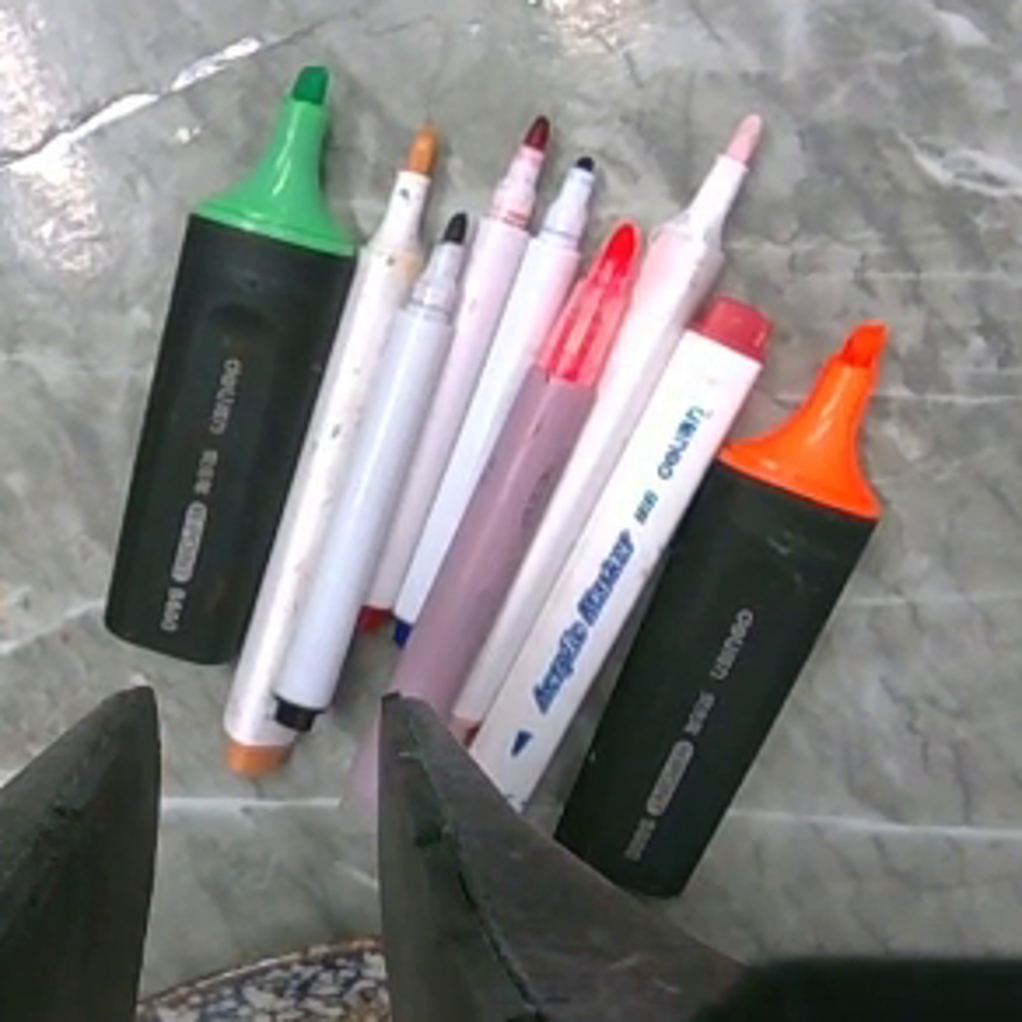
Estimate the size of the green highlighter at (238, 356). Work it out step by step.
True size ≈ 9.8 cm
Edge pixels: (152, 650), (322, 73)
Size in pixels = √((322 − 152)² + (650 − 73)²) = 602 px
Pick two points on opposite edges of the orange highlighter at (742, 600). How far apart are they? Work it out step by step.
True size ≈ 2.6 cm
Edge pixels: (669, 563), (815, 638)
Size in pixels = √((815 − 669)² + (638 − 563)²) = 164 px
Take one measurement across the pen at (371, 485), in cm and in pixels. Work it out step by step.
True size ≈ 8.7 cm
Edge pixels: (293, 730), (459, 213)
Size in pixels = √((459 − 293)² + (730 − 213)²) = 543 px
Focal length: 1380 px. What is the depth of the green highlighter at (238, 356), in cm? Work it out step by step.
Distance = focal length × true size ÷ size in pixels = 1380 × 9.8 ÷ 602 = 22.5 cm
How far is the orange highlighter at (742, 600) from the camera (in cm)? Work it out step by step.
Distance = focal length × true size ÷ size in pixels = 1380 × 2.6 ÷ 164 = 21.9 cm
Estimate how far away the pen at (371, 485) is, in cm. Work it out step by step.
Distance = focal length × true size ÷ size in pixels = 1380 × 8.7 ÷ 543 = 22.1 cm
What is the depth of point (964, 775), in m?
0.234
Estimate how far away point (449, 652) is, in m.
0.224
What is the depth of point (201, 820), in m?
0.255
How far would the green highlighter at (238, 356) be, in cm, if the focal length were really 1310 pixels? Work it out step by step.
Distance = focal length × true size ÷ size in pixels = 1310 × 9.8 ÷ 602 = 21.3 cm
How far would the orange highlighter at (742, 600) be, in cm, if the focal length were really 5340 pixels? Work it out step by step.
Distance = focal length × true size ÷ size in pixels = 5340 × 2.6 ÷ 164 = 84.7 cm
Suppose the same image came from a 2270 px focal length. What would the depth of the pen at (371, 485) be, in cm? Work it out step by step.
Distance = focal length × true size ÷ size in pixels = 2270 × 8.7 ÷ 543 = 36.4 cm
